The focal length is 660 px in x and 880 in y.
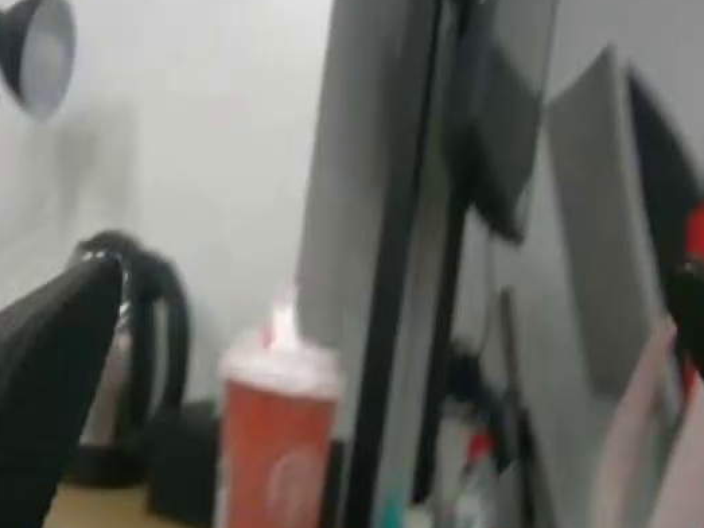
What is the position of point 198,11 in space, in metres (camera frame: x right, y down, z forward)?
(-0.214, -0.264, 0.911)

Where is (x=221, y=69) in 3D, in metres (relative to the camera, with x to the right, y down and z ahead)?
(-0.179, -0.201, 0.897)

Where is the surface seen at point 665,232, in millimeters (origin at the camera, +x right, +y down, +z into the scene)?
(653, -50, 1368)

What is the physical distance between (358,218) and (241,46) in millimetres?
268

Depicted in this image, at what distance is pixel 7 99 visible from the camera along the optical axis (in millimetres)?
1029

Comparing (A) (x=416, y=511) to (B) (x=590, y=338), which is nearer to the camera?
(A) (x=416, y=511)

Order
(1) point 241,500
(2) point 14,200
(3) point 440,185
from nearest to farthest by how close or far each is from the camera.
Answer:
1. (1) point 241,500
2. (2) point 14,200
3. (3) point 440,185

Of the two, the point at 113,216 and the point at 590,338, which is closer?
the point at 113,216

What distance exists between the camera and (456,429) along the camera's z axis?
1.741m

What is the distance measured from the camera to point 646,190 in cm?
138.2

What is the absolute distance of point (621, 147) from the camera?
1551 mm

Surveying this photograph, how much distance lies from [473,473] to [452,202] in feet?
1.357

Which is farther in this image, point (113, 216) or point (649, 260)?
point (649, 260)

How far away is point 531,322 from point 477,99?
7.356 feet

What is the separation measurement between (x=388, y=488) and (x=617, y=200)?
691mm

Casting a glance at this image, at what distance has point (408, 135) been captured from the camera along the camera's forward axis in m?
0.924

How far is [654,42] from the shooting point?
245.2cm

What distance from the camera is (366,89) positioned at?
99.0 centimetres

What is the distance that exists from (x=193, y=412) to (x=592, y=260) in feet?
3.801

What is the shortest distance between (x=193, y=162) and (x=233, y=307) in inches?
6.52

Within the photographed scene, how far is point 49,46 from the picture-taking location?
31.62 inches

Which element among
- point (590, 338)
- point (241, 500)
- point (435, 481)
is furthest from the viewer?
point (590, 338)

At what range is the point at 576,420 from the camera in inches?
109.48
